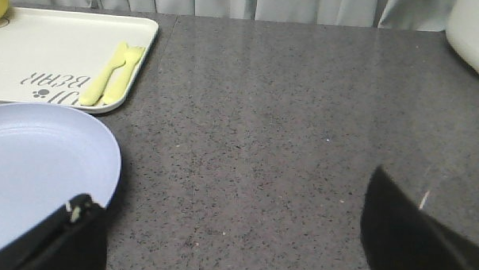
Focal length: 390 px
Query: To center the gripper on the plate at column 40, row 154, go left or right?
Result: left
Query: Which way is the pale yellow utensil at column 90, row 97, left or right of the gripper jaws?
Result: left
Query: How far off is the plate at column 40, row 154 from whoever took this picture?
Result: 40.8 centimeters
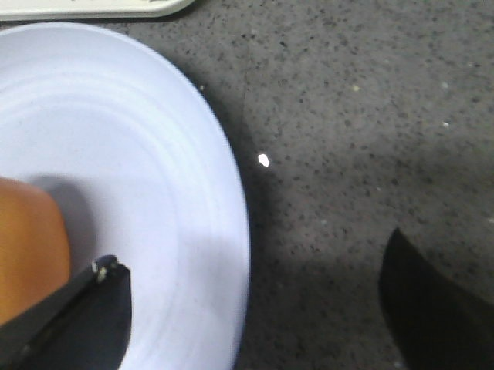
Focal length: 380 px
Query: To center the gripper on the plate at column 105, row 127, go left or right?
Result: left
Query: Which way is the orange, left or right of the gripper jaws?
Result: left
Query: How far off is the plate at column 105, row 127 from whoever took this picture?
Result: 20.0 centimeters
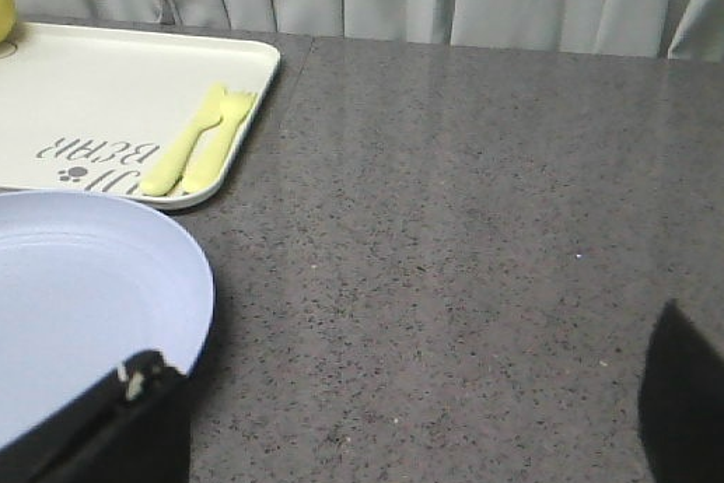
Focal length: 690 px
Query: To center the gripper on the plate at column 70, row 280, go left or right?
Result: left
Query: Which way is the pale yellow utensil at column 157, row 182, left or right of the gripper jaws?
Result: left
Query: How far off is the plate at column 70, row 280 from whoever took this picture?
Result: 40.9 centimeters
